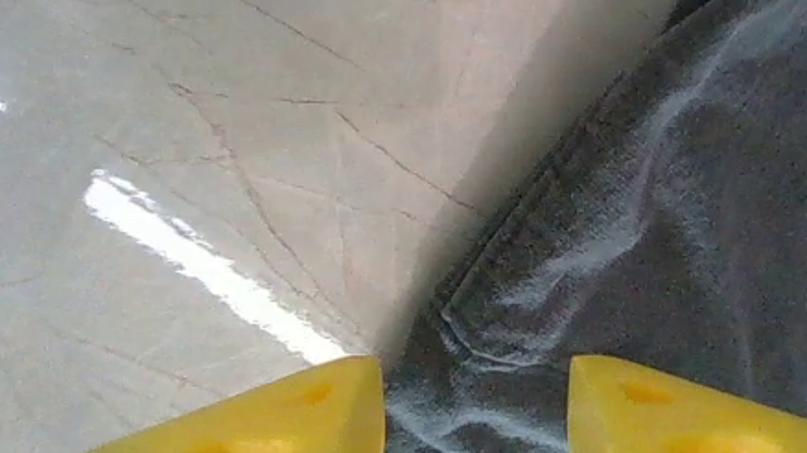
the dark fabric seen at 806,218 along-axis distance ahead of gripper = 82 millimeters
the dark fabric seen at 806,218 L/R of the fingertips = right
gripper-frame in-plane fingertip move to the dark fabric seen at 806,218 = right by 83 millimeters, down by 28 millimeters
